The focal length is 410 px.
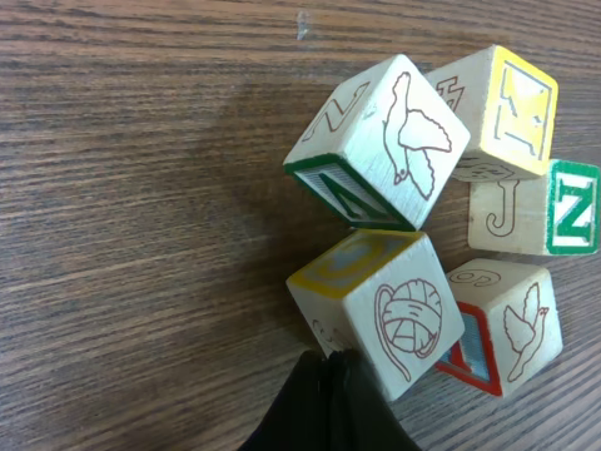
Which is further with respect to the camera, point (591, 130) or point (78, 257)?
point (591, 130)

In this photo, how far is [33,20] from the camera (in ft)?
0.29

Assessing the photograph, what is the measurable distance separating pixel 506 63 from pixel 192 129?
0.08 m

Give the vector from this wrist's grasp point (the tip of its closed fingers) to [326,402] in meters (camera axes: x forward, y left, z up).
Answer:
(-0.017, 0.002, 0.000)

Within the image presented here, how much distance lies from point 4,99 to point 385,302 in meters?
0.09

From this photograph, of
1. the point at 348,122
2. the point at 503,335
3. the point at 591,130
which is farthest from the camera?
the point at 591,130

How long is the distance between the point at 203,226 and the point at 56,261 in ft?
0.10

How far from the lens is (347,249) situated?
0.11 meters

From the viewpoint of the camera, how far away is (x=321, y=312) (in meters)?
0.10

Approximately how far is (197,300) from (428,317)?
0.187 feet

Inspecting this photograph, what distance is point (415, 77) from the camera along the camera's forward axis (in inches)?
3.61

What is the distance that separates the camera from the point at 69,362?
0.301 ft

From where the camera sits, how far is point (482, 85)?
0.10 metres

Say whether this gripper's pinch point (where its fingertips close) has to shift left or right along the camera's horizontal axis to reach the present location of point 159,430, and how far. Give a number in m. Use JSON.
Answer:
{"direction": "left", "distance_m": 0.040}

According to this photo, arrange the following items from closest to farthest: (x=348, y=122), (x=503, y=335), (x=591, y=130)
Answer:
(x=348, y=122) → (x=503, y=335) → (x=591, y=130)

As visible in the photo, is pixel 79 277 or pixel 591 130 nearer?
pixel 79 277

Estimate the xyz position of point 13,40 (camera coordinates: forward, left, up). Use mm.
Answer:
(86, 58, 37)

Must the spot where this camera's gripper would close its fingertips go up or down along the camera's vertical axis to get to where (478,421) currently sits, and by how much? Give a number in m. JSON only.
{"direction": "down", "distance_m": 0.041}

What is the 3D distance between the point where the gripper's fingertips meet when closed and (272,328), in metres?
0.02

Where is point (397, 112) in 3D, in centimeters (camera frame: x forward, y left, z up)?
(9.0, -2.2, 2.5)

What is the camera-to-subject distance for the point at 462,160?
11.4 cm

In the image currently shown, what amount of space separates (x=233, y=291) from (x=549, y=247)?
0.09m

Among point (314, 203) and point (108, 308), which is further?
point (314, 203)

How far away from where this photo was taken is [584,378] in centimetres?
18.0

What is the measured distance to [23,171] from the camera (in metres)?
0.09

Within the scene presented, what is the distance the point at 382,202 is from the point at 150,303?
59 millimetres

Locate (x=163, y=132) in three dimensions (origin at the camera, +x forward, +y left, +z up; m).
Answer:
(0.098, 0.032, 0.022)
